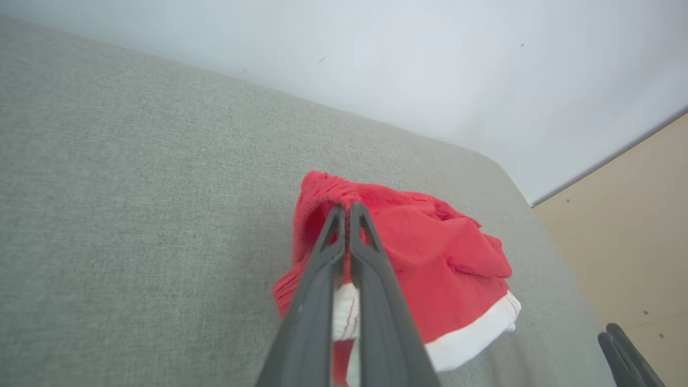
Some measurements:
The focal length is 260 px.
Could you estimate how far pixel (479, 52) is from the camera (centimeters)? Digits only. 54.4
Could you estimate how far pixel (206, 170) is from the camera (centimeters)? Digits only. 21.9
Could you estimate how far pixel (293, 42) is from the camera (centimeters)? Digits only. 44.7
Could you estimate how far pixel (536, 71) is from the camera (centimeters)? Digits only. 61.3
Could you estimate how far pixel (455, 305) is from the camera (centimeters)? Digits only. 23.0
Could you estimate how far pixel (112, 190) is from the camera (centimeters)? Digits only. 17.5
